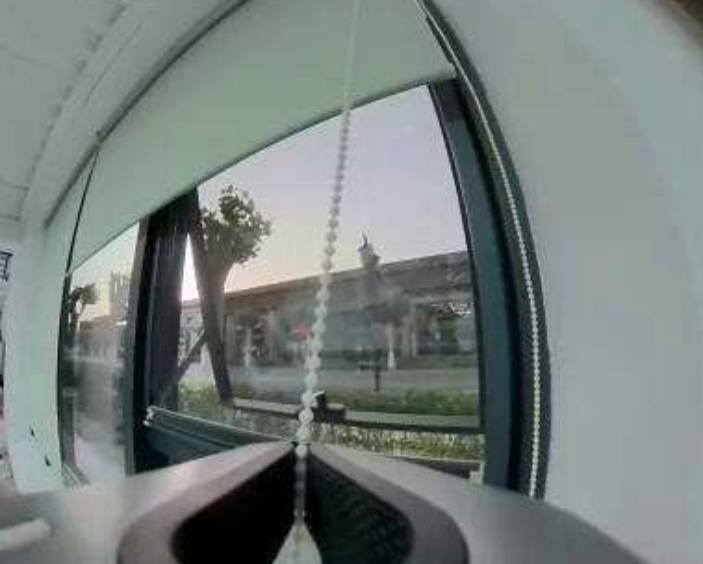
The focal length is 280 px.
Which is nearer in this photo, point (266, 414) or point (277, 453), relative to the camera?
point (277, 453)

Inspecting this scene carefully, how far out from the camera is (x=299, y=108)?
469 millimetres

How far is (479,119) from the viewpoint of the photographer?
0.371 m

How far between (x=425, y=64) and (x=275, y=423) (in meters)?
0.676

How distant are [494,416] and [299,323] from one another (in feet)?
1.196

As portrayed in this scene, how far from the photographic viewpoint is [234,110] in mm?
562

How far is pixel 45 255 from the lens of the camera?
1.476 meters

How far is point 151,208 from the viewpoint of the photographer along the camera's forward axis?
0.636 m

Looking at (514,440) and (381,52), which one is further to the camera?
(381,52)

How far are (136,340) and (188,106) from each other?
0.708 meters

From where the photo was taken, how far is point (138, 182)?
72.7 centimetres

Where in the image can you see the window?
(407,323)

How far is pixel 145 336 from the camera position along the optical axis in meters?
0.625

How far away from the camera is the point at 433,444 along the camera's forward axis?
361 mm

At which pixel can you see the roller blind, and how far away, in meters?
(260, 82), 0.548 meters

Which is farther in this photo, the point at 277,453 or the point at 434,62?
the point at 434,62

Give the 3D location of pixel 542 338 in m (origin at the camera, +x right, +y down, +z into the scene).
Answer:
(0.219, 0.060, 0.293)

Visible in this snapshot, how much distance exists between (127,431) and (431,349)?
80.6 cm

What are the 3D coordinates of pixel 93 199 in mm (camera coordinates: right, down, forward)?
(-1176, -422, 962)
